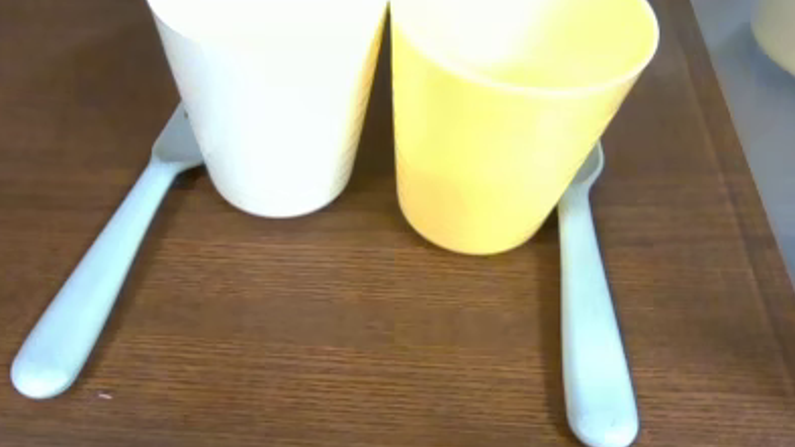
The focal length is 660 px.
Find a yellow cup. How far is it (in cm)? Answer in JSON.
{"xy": [524, 31], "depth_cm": 22.3}
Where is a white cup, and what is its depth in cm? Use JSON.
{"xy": [263, 106], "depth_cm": 20.1}
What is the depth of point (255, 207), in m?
0.251
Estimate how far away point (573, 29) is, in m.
0.213
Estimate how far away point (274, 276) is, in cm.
24.2
